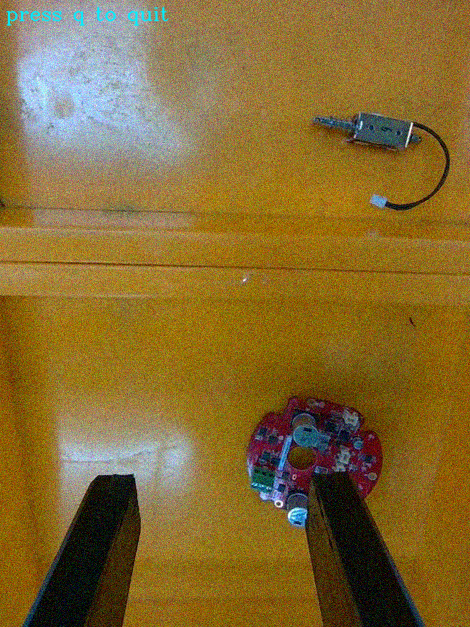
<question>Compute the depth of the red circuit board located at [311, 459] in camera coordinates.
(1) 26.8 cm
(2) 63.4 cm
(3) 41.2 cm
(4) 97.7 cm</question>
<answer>(1)</answer>
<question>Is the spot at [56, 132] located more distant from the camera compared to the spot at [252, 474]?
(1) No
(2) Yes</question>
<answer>(1)</answer>
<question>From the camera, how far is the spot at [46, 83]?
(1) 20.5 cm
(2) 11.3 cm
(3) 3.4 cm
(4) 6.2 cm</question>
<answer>(1)</answer>
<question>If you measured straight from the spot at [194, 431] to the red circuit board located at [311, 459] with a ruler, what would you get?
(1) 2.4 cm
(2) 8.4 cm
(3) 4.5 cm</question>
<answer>(2)</answer>
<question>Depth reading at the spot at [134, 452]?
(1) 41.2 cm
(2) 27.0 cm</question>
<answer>(2)</answer>
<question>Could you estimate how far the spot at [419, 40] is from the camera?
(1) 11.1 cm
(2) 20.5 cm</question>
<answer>(2)</answer>
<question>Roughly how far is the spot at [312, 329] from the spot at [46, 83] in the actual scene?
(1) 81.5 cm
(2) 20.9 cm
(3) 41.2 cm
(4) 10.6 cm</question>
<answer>(2)</answer>
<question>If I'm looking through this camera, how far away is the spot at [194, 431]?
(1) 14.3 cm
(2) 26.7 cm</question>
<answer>(2)</answer>
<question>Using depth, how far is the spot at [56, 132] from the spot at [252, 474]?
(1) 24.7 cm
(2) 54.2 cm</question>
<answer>(1)</answer>
